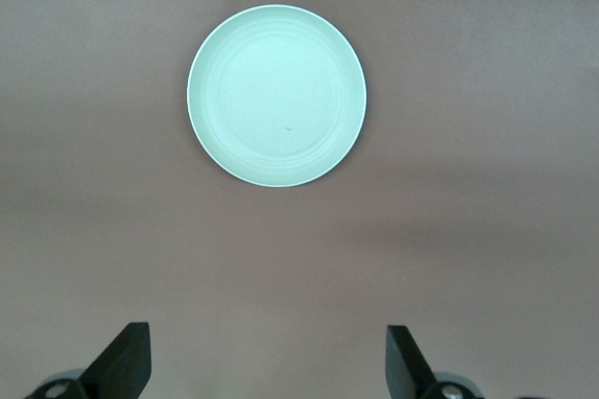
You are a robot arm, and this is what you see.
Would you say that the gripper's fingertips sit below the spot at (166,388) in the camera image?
no
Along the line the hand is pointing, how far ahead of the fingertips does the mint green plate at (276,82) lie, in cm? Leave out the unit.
37.2
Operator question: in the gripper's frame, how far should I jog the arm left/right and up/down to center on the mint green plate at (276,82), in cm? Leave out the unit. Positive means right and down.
(-1.4, -15.2)
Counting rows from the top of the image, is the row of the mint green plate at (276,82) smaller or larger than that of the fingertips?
smaller
